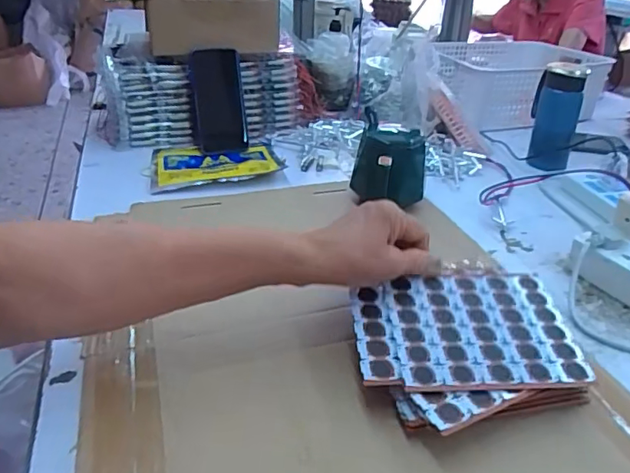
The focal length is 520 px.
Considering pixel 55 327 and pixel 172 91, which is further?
pixel 172 91

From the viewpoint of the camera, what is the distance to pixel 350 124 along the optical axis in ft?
3.01

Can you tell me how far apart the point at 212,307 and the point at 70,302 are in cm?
14.9

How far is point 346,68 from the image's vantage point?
1045 mm

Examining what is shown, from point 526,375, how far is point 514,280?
10.2 centimetres

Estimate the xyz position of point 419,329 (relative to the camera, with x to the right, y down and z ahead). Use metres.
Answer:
(0.087, 0.072, 0.436)

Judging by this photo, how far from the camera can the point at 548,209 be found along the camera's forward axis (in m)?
0.72

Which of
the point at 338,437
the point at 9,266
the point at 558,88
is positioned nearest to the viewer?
the point at 9,266

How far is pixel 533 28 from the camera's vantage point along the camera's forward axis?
1.70 m

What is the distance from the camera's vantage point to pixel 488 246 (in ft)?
2.09

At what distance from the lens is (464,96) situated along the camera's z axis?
96.7 cm

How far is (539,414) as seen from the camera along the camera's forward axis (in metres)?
0.41

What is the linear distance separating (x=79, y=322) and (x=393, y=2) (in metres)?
1.89

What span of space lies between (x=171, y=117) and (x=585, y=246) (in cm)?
63.0

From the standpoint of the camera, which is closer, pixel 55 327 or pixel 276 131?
pixel 55 327

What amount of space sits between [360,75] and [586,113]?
501 millimetres

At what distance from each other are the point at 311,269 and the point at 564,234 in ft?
1.30

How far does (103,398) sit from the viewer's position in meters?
0.42

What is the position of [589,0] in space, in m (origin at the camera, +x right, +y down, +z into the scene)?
(0.840, -0.721, 1.448)

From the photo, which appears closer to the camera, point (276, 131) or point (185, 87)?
point (185, 87)

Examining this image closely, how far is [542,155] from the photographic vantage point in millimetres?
808

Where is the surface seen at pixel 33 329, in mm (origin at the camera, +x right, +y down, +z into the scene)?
(-194, 60, 380)

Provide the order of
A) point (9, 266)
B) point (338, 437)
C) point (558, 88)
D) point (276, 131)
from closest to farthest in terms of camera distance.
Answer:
point (9, 266), point (338, 437), point (558, 88), point (276, 131)
